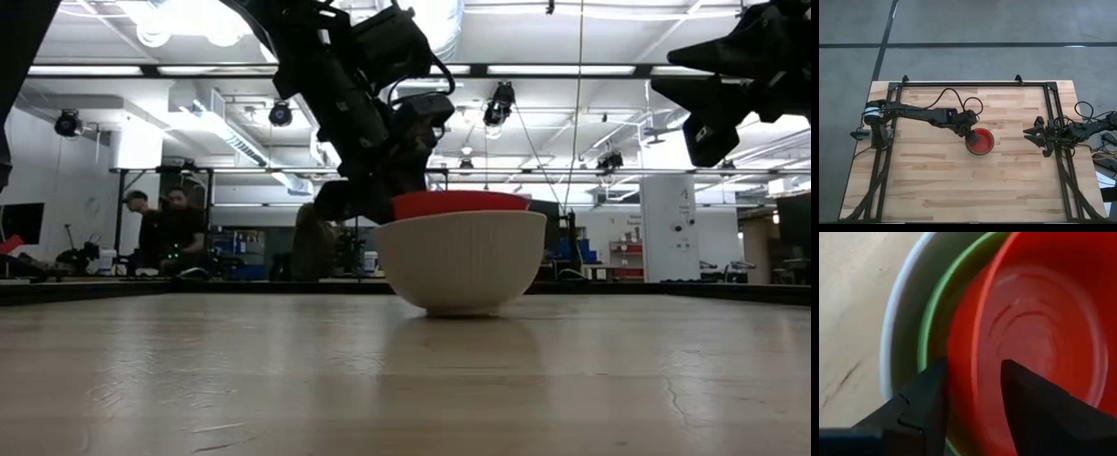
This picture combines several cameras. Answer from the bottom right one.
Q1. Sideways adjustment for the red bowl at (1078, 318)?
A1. Right by 0.060 meters.

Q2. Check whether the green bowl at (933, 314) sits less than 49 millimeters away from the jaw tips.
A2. Yes.

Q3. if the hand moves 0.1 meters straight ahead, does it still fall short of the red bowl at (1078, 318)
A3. No.

